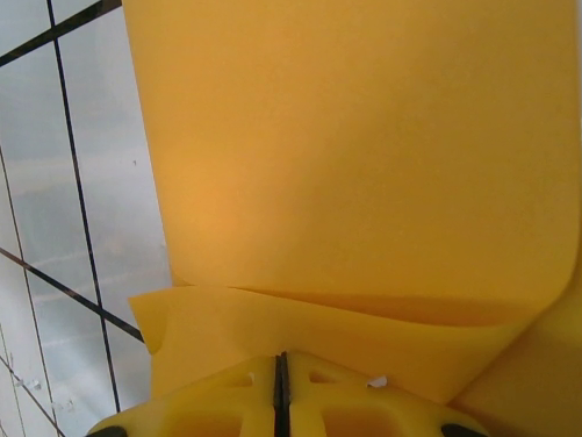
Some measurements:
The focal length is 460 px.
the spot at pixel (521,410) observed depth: 65 millimeters.
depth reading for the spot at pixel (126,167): 131 millimeters.
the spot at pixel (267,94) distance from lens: 85 millimeters.
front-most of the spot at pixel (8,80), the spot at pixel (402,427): The spot at pixel (402,427).
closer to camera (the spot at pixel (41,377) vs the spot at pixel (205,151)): The spot at pixel (205,151).
